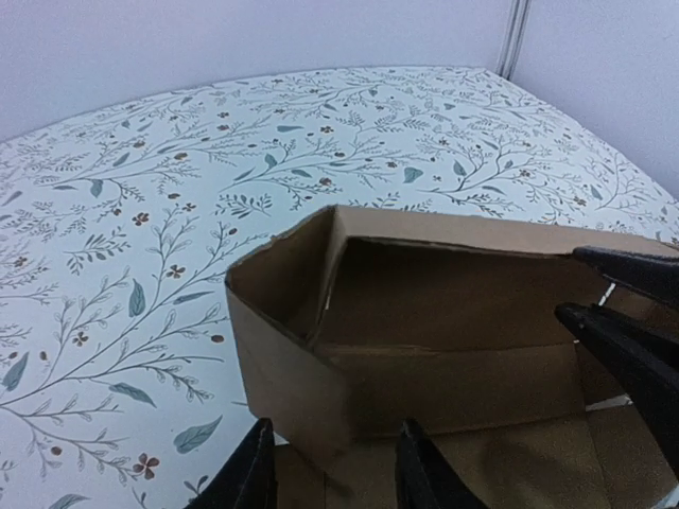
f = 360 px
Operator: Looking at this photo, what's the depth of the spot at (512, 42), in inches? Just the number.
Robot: 26.4
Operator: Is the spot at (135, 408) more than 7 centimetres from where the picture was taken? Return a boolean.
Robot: True
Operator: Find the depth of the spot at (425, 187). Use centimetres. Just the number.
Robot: 34.3
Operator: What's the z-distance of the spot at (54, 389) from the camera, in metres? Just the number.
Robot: 0.172
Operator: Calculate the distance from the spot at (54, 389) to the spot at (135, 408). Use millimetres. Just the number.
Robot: 64
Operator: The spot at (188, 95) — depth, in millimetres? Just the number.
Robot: 487
